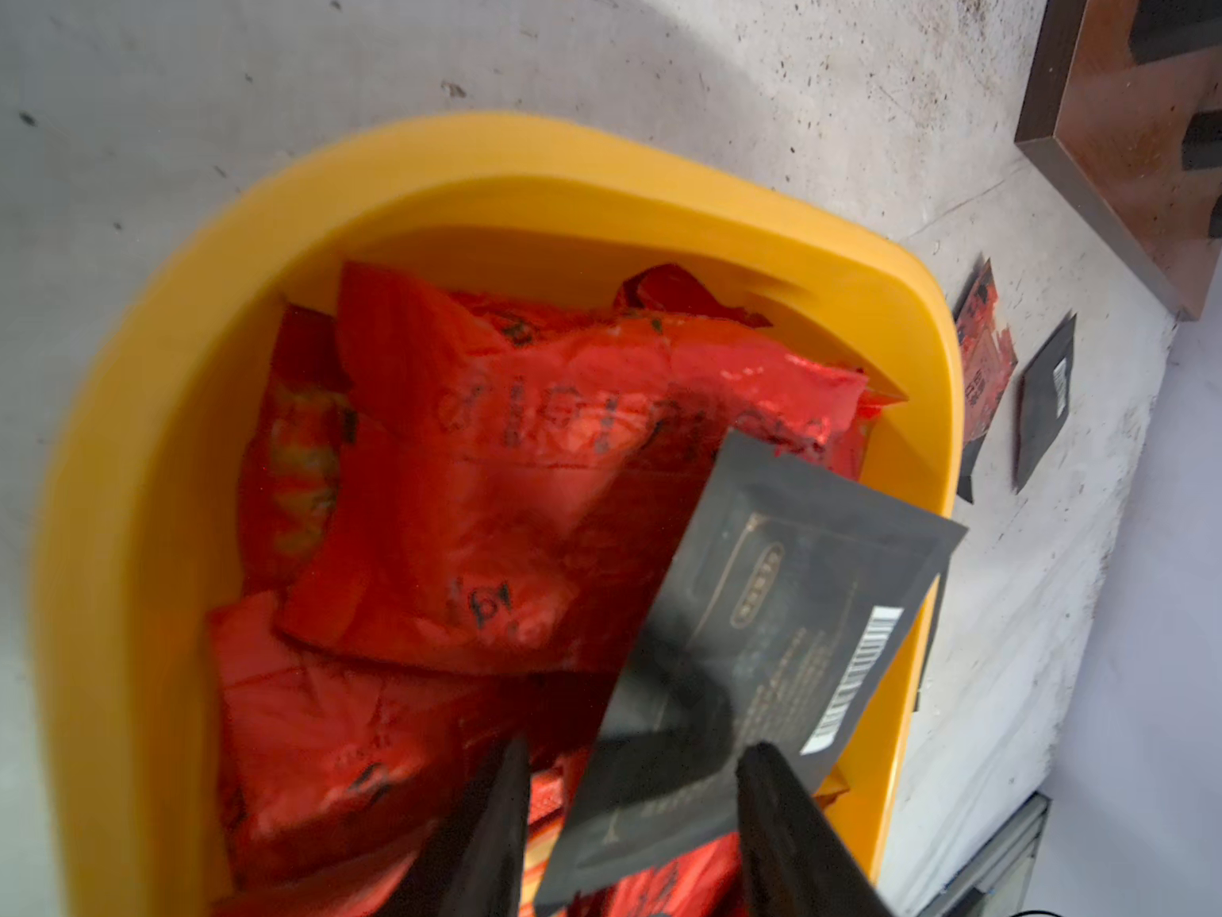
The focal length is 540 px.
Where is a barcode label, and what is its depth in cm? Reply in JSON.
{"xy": [884, 613], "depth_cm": 11.4}
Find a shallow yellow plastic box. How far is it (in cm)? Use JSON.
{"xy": [132, 494], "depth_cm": 4.4}
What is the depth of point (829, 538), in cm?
9.0
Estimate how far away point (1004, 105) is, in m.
0.245
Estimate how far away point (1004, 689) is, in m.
0.445
